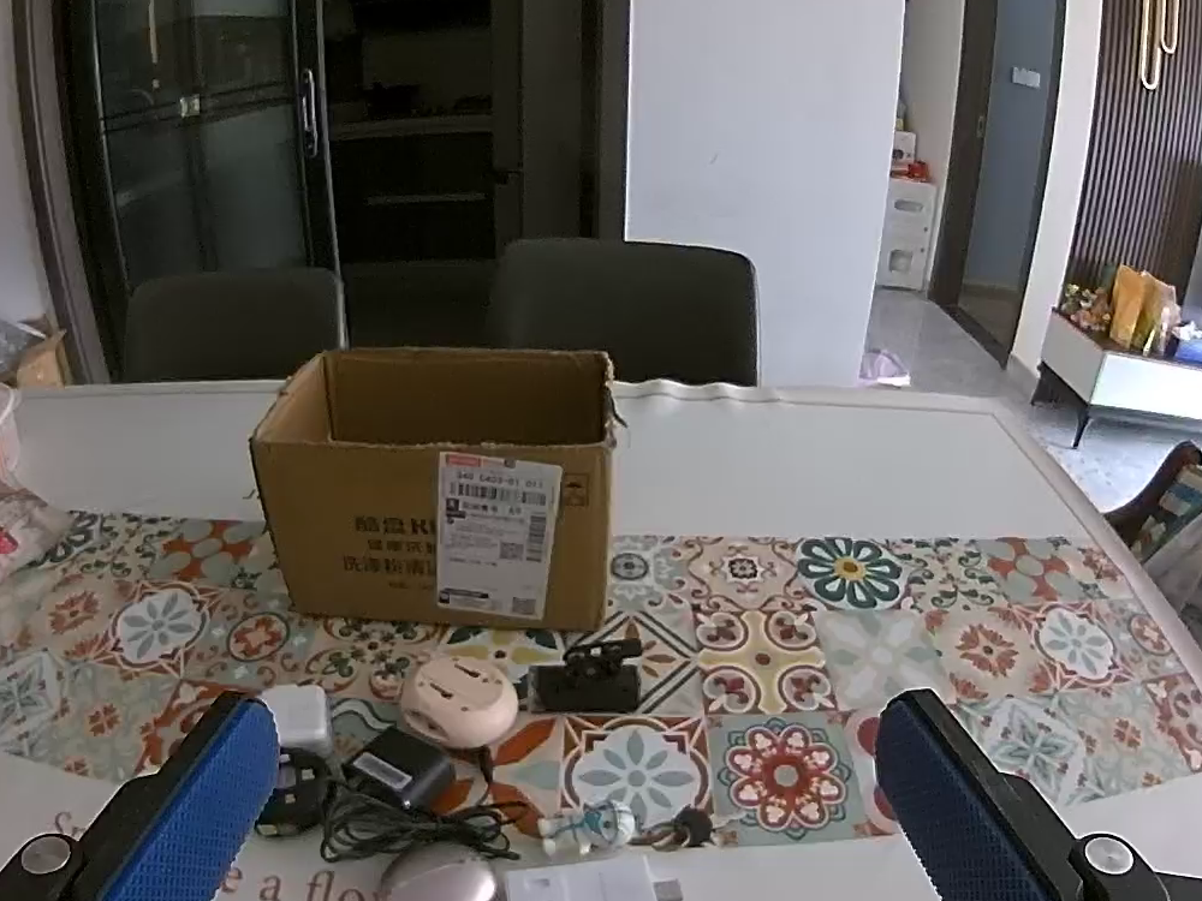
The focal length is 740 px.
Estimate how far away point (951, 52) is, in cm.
294.2
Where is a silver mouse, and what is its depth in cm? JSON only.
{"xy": [434, 888], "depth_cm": 33.0}
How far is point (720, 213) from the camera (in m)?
1.560
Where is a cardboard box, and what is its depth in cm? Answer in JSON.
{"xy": [381, 454], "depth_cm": 44.4}
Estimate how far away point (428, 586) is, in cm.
50.2
